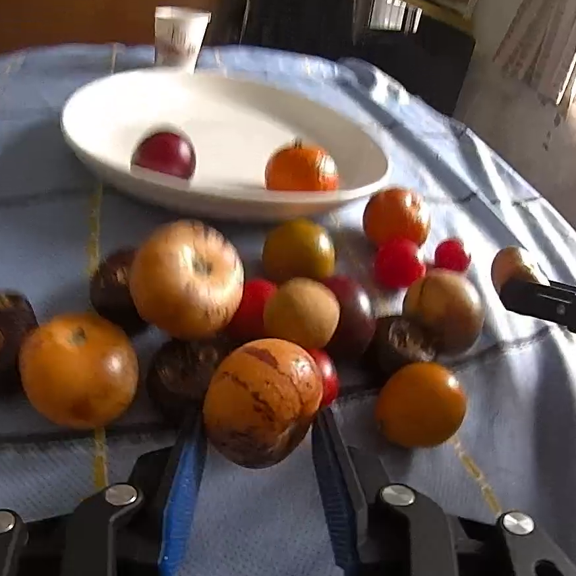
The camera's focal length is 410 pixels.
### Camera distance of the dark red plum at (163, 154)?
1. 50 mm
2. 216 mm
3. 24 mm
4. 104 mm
2

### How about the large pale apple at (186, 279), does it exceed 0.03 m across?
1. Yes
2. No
1

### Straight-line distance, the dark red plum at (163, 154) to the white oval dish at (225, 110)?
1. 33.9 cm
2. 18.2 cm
2

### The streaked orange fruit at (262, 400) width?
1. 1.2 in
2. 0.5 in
1

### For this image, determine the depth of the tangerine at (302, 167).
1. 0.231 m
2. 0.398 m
1

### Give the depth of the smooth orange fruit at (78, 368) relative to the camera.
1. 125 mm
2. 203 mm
1

